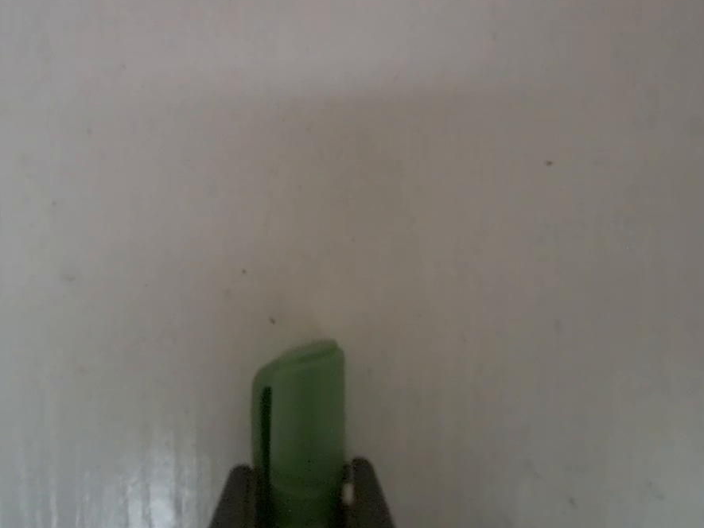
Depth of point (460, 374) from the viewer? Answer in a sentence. Point (460, 374) sits about 10.2 centimetres away.
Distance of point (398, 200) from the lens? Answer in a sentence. Its depth is about 9.6 centimetres.
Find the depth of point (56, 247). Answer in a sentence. It's roughly 9.4 centimetres from the lens.
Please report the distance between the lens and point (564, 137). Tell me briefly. Somewhere near 9.5 centimetres.
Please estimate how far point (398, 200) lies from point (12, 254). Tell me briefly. 7.1 centimetres
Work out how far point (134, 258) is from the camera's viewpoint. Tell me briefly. Estimated at 9.5 centimetres.
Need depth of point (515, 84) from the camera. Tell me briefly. About 9.3 centimetres.
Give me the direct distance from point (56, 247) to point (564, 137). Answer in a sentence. That's roughly 9.2 centimetres.
